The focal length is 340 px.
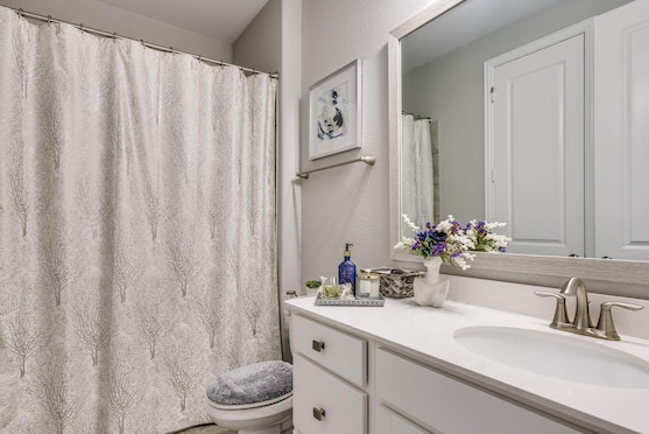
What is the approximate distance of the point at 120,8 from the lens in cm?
225

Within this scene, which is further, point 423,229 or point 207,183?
point 207,183

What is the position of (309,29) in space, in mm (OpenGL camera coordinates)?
(-95, 1130, -2079)

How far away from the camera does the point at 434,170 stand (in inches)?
53.1

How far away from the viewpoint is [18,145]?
1.44m

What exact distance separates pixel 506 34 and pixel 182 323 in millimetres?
1911

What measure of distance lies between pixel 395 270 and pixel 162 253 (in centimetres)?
121

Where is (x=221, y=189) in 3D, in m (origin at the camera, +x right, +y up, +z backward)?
(-0.59, 0.16, -1.93)

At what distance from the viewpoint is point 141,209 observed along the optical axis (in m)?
1.71

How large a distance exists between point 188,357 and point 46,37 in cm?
169

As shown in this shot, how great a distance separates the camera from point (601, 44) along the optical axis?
913 mm

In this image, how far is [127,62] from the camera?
67.2 inches

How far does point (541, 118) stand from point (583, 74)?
0.14 m

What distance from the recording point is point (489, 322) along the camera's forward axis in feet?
3.18

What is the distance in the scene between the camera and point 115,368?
1.59m

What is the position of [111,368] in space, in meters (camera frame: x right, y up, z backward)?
(-1.04, -0.74, -1.59)

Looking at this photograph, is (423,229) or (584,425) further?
(423,229)

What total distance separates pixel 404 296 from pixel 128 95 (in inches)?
65.3

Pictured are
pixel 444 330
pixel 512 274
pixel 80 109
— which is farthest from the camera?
pixel 80 109

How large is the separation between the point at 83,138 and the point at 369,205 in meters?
1.42

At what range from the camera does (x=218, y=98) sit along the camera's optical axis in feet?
6.44

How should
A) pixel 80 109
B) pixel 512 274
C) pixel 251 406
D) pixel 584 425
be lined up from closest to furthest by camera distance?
pixel 584 425 → pixel 512 274 → pixel 251 406 → pixel 80 109

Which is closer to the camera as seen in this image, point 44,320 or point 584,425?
point 584,425
